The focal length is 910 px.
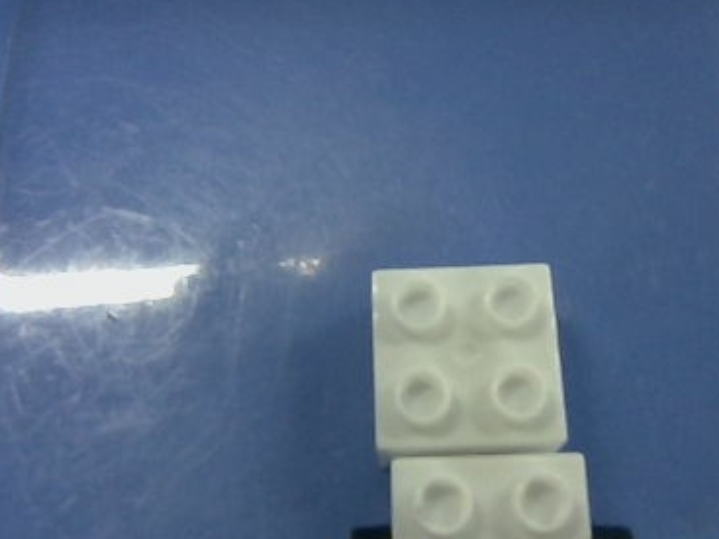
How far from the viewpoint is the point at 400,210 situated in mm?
187

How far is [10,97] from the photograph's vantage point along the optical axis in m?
0.201

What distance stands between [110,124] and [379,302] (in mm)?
79

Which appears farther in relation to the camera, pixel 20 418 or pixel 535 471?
pixel 20 418

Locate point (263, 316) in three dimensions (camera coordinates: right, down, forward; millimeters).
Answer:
(-19, 9, 180)

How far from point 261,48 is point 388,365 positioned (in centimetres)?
8.7

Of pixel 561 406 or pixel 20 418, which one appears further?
pixel 20 418

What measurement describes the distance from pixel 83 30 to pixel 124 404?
8.7 cm

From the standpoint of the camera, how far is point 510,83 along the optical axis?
19.6 cm

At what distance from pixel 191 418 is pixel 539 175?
0.280 feet

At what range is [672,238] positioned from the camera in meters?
0.181

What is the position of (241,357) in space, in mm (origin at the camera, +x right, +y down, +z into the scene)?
(-22, 17, 177)

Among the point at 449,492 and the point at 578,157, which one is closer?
the point at 449,492

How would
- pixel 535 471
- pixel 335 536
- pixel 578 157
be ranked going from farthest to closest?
pixel 578 157, pixel 335 536, pixel 535 471

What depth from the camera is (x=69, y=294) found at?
7.23 inches

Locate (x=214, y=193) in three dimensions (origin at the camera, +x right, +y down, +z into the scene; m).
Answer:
(-0.030, -0.016, 0.190)

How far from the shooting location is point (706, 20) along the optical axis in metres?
0.200

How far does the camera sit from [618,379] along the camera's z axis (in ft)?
0.561

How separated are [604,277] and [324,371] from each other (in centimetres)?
5.9

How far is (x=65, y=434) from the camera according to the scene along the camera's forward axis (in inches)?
6.83

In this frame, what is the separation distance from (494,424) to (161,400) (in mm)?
65

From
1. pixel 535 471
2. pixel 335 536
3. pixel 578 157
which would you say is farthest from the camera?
pixel 578 157

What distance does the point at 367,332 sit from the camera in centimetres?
17.7
